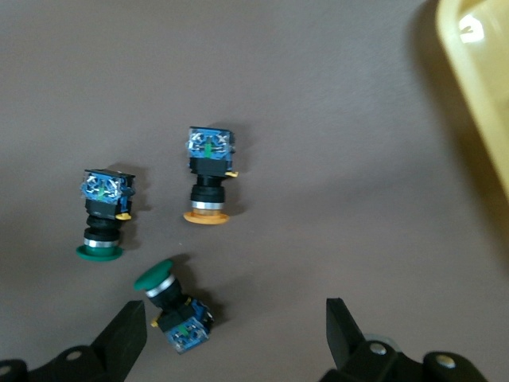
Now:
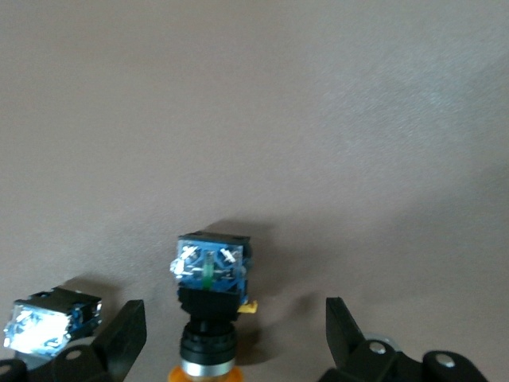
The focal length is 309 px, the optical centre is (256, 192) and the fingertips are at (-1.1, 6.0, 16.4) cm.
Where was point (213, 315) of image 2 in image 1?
[211, 173]
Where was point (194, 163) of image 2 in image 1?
[197, 84]
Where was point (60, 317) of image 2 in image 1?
[114, 180]
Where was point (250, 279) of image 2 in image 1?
[233, 160]
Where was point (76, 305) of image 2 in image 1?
[122, 175]
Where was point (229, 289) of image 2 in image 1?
[221, 158]
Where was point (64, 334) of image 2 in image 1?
[118, 190]
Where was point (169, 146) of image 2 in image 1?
[180, 73]
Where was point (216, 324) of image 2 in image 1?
[213, 181]
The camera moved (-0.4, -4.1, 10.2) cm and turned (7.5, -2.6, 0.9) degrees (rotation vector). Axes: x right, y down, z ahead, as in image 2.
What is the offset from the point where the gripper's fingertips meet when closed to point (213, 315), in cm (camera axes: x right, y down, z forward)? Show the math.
Same point in image 1: (211, 173)
Lens distortion: small
Without the rotation = (211, 173) rotated by (-7.5, 2.6, -0.9) degrees = (225, 214)
Parallax in y = 214 - 315 = -101 px
Pixels from centre = 214 - 192 = 22 px
Depth = (focal length × move down - pixels from centre × move ahead) / parallax = (309 × (-4.1) - 22 × 10.2) / (-101) = (-1266.9 - 224.4) / (-101) = -1491.3 / (-101) = 14.8 cm
Right of the camera = (x - centre x) × depth / focal length = (213 - 256) × 14.8 / 309 = -2.1 cm
Down from the camera = (y - centre y) × depth / focal length = (315 - 192) × 14.8 / 309 = 5.9 cm
Offset = (right, down, depth) - fingertips = (-2.1, 5.9, 14.8) - (-1.1, 6.0, 16.4) = (-1.0, -0.1, -1.6) cm
If I closed now, would that point be between the fingertips? yes
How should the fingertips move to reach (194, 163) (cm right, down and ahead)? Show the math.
Same point in image 1: (197, 84)
Lens distortion: small
Without the rotation = (197, 84) rotated by (-7.5, 2.6, -0.9) degrees = (212, 129)
Parallax in y = 129 - 163 = -34 px
Pixels from centre = 129 - 192 = -63 px
Depth = (focal length × move down - pixels from centre × move ahead) / parallax = (309 × (-4.1) - (-63) × 10.2) / (-34) = (-1266.9 - (-642.6)) / (-34) = -624.3 / (-34) = 18.4 cm
Right of the camera = (x - centre x) × depth / focal length = (194 - 256) × 18.4 / 309 = -3.7 cm
Down from the camera = (y - centre y) × depth / focal length = (163 - 192) × 18.4 / 309 = -1.7 cm
Offset = (right, down, depth) - fingertips = (-3.7, -1.7, 18.4) - (-1.1, 6.0, 16.4) = (-2.6, -7.7, 2.0) cm
If I closed now, would that point be between the fingertips? no
